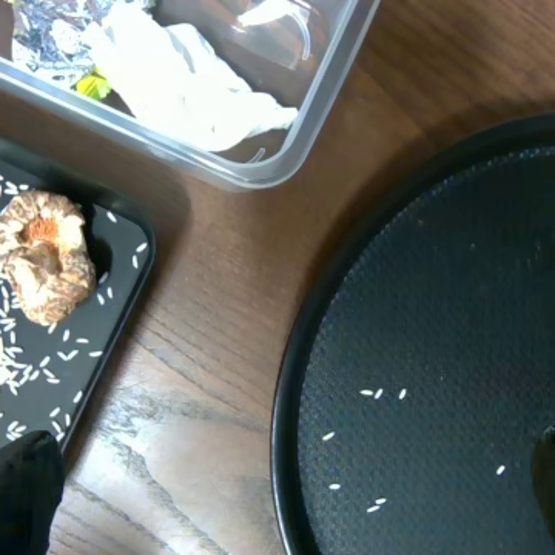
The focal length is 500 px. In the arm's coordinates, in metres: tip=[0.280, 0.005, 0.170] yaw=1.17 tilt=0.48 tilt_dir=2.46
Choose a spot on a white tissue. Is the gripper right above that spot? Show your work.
White tissue: pixel (191, 100)
Going straight down, the gripper lands at: (249, 341)
Offset right in the image ≈ -0.032 m
Offset up in the image ≈ 0.121 m
Image right, in the arm's axes = (cos(yaw), sin(yaw)) = (cos(1.17), sin(1.17)) = (0.390, 0.921)
Image up, in the arm's axes = (-sin(yaw), cos(yaw)) = (-0.921, 0.390)
Move = offset right · image right + offset up · image up = -0.032 · (0.390, 0.921) + 0.121 · (-0.921, 0.390) = (-0.124, 0.018) m
New position = tip + move = (0.280, 0.005) + (-0.124, 0.018) = (0.156, 0.023) m
Distance to move = √((-0.124)² + 0.018²) = 0.125 m
Lined up (within 0.02 m)? 0.125 ≥ 0.02, so no
